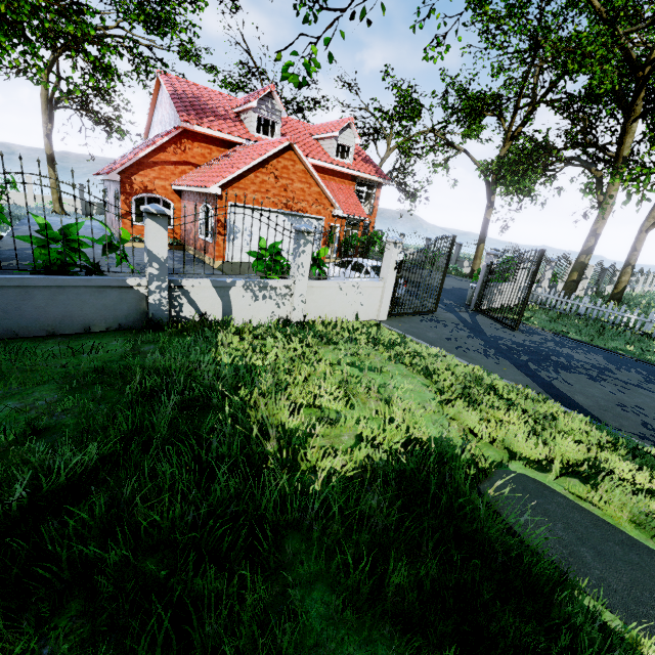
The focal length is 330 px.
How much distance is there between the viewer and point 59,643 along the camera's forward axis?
1.81 meters

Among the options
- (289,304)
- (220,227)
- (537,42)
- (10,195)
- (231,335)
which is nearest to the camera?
(231,335)

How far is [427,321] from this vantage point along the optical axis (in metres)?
11.4

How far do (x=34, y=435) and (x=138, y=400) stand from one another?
104 cm

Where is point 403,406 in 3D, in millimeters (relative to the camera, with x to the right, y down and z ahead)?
(1148, 1194, 4930)

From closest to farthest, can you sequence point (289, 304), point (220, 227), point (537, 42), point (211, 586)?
point (211, 586)
point (289, 304)
point (220, 227)
point (537, 42)

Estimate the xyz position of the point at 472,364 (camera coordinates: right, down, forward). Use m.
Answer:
(3.44, 0.89, 7.79)

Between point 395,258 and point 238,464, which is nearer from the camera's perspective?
point 238,464

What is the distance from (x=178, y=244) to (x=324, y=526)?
18906 mm

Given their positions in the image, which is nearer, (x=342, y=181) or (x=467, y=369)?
(x=467, y=369)

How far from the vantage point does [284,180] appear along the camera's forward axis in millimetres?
15148

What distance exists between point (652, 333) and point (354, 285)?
1488 centimetres

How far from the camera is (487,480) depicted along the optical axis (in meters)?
4.12

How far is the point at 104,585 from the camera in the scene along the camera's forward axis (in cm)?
221

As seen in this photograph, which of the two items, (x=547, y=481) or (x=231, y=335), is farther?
(x=231, y=335)

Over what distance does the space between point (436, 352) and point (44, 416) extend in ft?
24.2

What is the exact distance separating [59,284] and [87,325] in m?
0.86

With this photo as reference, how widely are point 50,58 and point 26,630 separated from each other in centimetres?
3361

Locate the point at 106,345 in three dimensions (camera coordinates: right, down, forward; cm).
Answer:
(-373, 30, 554)

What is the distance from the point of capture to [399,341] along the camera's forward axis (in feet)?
28.3

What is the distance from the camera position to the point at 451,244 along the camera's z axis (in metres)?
11.8

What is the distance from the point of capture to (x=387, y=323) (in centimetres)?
1045

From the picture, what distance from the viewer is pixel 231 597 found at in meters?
2.13
